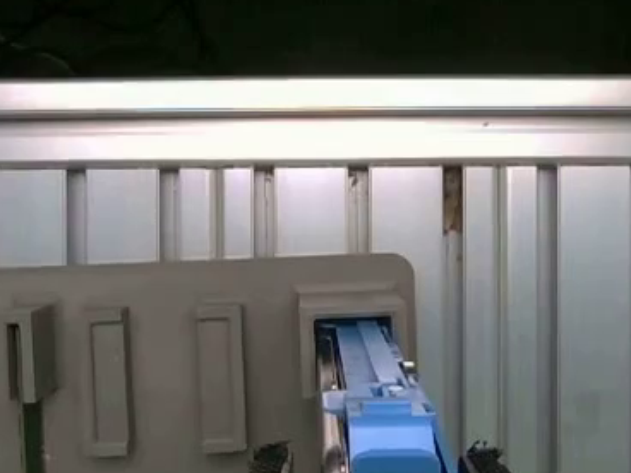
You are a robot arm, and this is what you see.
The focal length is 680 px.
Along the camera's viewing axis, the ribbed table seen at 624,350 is 0.291 meters out.
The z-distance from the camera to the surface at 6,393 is 0.278 meters.
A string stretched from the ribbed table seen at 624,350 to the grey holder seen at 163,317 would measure 0.195 meters.
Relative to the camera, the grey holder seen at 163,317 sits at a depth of 0.279 meters.
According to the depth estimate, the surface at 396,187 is 0.287 meters from the camera.
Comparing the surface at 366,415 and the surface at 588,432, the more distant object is the surface at 588,432.
